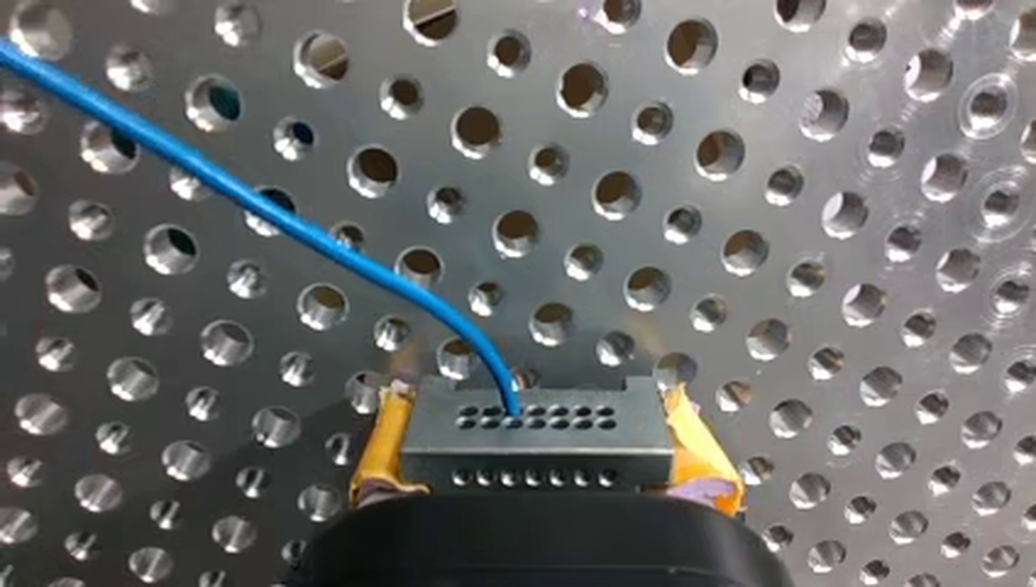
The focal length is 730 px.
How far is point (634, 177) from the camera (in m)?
0.138
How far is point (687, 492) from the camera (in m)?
0.113
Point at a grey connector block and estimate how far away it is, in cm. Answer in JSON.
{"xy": [587, 443], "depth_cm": 11.1}
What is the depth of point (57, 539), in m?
0.157
